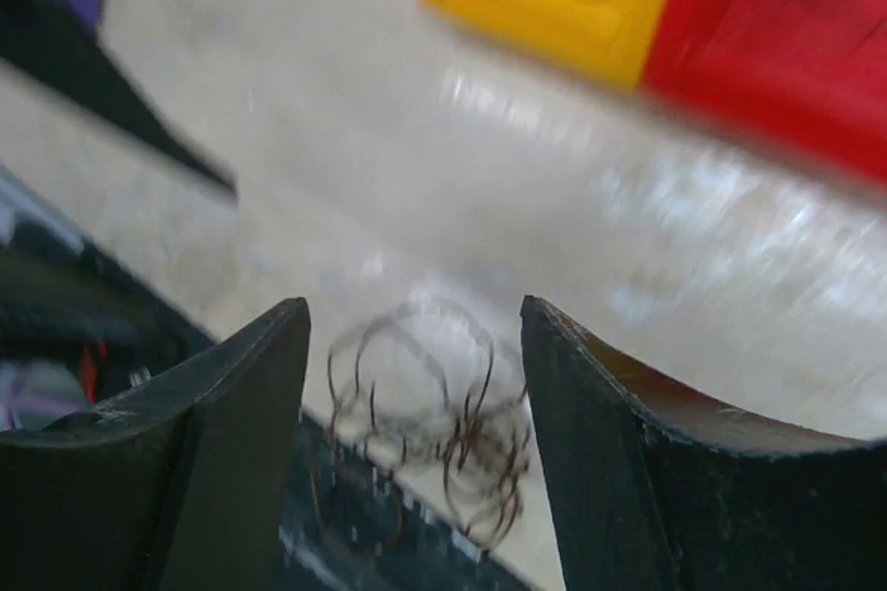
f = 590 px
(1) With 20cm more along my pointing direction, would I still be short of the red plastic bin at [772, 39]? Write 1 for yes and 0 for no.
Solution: 0
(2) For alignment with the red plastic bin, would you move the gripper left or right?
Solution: Right.
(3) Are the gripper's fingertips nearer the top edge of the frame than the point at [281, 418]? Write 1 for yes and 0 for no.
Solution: 1.
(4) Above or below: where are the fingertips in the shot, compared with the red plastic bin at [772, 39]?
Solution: Below.
